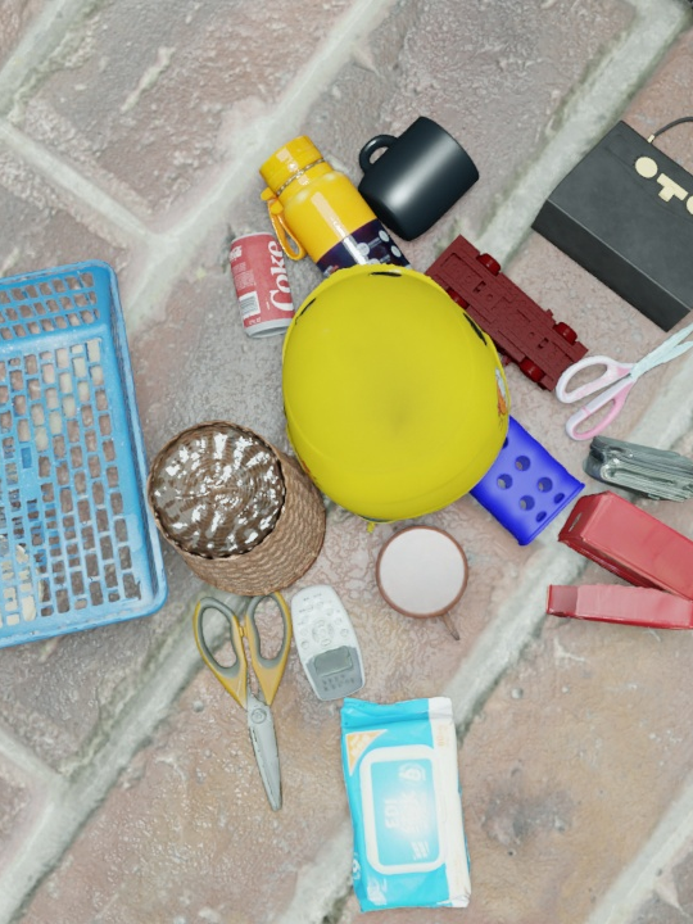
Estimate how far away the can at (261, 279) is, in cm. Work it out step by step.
Edges: (251, 233), (273, 335)
Actual size across the view ≈ 10.4 cm
Apparent size = √((273 − 251)² + (335 − 233)²) = 104 px
Focal length ≈ 1180 px
Depth = focal length × actual size ÷ apparent size = 1180 × 10.4 ÷ 104 = 118.0 cm
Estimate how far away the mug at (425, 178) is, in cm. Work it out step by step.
Edges: (450, 134), (373, 211)
Actual size across the view ≈ 10.9 cm
Apparent size = √((450 − 373)² + (211 − 134)²) = 109 px
Depth = focal length × actual size ÷ apparent size = 1180 × 10.9 ÷ 109 = 118.0 cm
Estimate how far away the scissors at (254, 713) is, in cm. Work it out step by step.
Edges: (272, 594), (272, 810)
Actual size across the view ≈ 21.7 cm
Apparent size = 810 − 594 = 216 px
Depth = focal length × actual size ÷ apparent size = 1180 × 21.7 ÷ 216 = 118.5 cm
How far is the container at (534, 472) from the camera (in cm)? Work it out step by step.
Edges: (508, 418), (583, 489)
Actual size across the view ≈ 10.1 cm
Apparent size = √((583 − 508)² + (489 − 418)²) = 103 px
Depth = focal length × actual size ÷ apparent size = 1180 × 10.1 ÷ 103 = 115.7 cm
